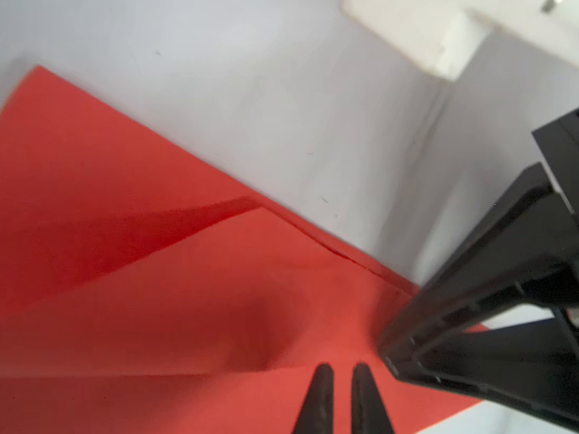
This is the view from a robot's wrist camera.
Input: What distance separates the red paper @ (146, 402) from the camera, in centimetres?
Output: 12.3 centimetres
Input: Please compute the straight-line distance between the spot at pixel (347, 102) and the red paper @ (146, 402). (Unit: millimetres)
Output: 109 millimetres
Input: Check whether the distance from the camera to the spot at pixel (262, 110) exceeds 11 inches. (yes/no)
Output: No
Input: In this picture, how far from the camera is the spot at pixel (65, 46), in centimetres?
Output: 10.4 centimetres
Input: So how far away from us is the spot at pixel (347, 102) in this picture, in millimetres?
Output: 119 millimetres
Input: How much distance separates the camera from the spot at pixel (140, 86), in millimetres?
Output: 109 millimetres
